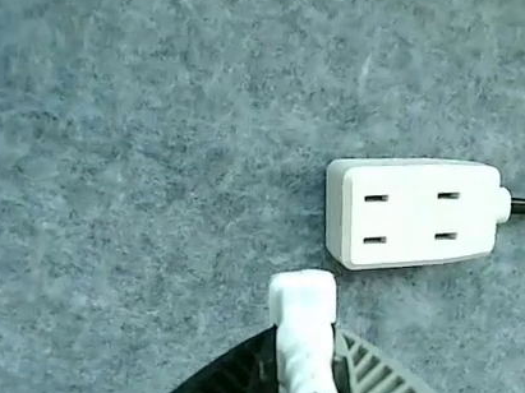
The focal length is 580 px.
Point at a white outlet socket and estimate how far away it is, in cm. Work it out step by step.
Pixel: (417, 211)
Opposite edges: (326, 214), (510, 214)
Size in the image = 510 − 326 = 184 px
Real size ≈ 6.0 cm
Distance = focal length × real size / size in the image = 580 × 6.0 / 184 = 18.9 cm
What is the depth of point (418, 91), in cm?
18.8
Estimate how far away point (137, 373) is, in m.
0.177
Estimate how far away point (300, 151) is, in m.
0.180
